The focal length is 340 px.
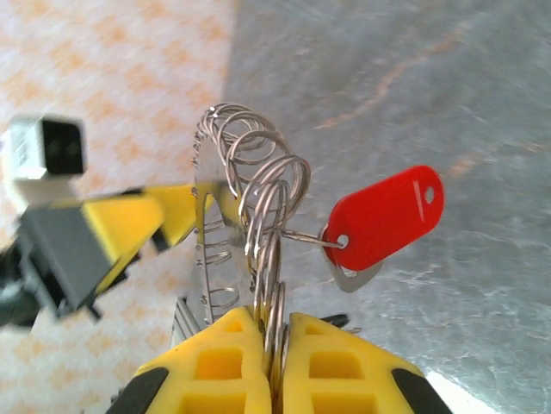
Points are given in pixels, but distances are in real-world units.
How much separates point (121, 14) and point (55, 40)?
128 millimetres

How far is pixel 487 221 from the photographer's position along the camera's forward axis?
215 mm

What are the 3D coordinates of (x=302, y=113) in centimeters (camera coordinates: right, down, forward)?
(3.0, -11.3, 42.0)

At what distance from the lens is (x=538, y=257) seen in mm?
189

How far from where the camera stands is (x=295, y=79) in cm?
44.4

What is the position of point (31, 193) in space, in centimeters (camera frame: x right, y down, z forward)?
(-16.5, -0.7, 22.2)

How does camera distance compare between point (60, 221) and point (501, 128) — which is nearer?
point (60, 221)

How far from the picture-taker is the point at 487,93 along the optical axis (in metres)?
0.23

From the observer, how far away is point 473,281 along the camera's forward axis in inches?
8.59

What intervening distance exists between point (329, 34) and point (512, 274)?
1.040 ft

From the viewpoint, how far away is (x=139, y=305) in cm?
76.0

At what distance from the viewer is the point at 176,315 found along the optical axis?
2.584 feet

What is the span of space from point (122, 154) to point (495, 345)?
2.253 ft

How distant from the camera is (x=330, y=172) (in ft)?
1.18

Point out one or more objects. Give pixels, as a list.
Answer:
- red tag [386,217]

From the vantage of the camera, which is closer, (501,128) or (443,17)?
(501,128)

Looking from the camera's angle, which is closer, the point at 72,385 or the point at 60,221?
the point at 60,221

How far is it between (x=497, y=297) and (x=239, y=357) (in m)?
0.20
